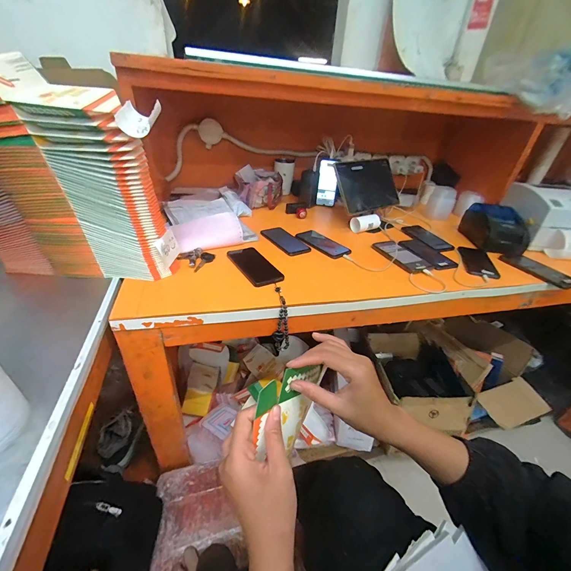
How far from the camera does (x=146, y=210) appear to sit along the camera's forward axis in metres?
0.548

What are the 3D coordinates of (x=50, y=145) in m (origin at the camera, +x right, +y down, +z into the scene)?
(-0.371, -0.221, 0.457)

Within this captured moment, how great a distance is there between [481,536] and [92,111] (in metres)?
0.740

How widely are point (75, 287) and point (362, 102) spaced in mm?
813

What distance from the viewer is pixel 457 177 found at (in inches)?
58.71

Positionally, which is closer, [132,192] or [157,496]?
[132,192]

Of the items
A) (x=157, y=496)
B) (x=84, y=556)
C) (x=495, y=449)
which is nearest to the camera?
(x=495, y=449)

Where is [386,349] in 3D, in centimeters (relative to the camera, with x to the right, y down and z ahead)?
(43.3, 27.2, 123.8)

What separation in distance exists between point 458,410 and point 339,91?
0.981 metres

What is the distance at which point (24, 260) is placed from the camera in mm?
602

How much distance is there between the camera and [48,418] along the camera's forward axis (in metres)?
0.362

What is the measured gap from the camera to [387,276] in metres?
0.716

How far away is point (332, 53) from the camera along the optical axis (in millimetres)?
1230

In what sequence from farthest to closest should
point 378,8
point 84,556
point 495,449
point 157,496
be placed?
point 378,8
point 157,496
point 84,556
point 495,449

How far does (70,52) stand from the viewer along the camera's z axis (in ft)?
2.904

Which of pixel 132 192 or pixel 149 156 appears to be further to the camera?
pixel 149 156

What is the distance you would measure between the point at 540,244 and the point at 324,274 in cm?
69.7

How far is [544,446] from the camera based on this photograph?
123.9 cm

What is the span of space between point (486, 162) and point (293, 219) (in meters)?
0.949

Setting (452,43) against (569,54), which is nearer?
(569,54)

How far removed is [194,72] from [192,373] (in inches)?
36.69

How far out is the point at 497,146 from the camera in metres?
1.134

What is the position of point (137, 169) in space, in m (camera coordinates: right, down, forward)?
(-0.259, -0.202, 0.506)
